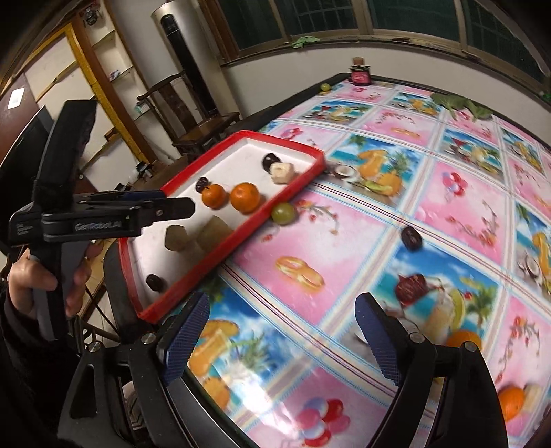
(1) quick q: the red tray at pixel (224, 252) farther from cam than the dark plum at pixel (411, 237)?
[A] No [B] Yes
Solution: B
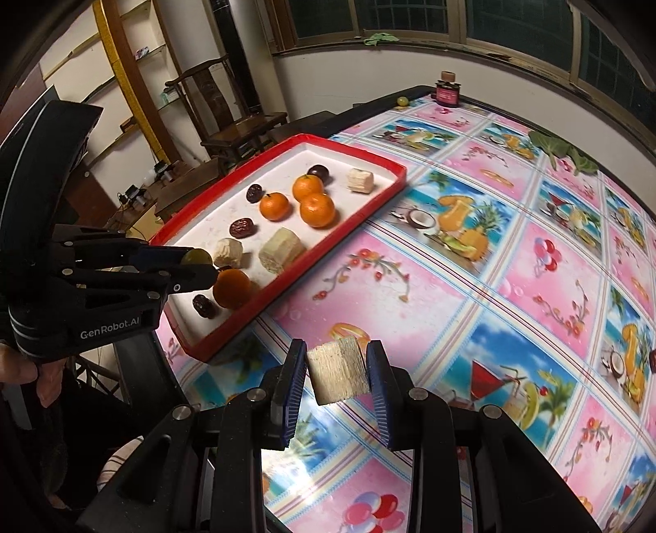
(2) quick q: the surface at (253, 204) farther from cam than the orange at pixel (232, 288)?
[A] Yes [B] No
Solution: A
